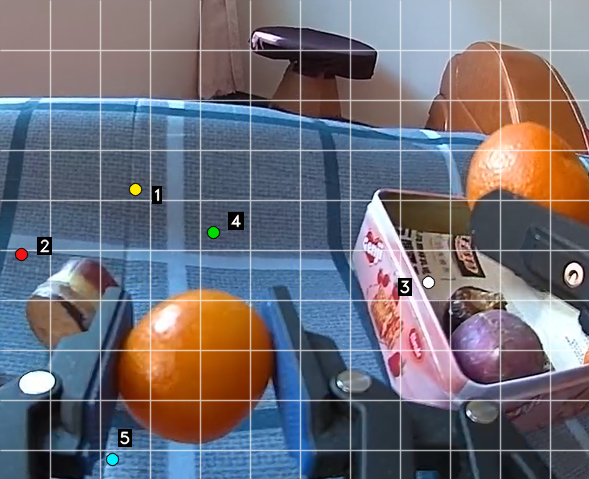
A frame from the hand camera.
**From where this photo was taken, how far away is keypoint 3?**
It's 0.277 m away.

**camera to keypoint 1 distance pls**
0.254 m or so.

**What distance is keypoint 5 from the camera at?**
Somewhere near 0.145 m.

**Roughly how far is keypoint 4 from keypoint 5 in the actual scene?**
roughly 0.152 m

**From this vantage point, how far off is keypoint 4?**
I'd estimate 0.265 m.

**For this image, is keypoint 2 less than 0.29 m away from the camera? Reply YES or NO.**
YES

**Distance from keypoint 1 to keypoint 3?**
I'd say 0.196 m.

